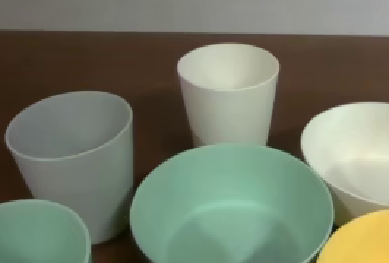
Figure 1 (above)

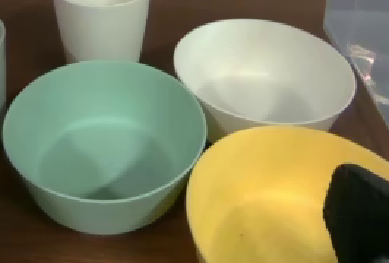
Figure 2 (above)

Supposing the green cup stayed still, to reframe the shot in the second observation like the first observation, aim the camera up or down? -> up
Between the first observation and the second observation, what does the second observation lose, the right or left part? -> left
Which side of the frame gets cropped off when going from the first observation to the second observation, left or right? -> left
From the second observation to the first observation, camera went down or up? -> up
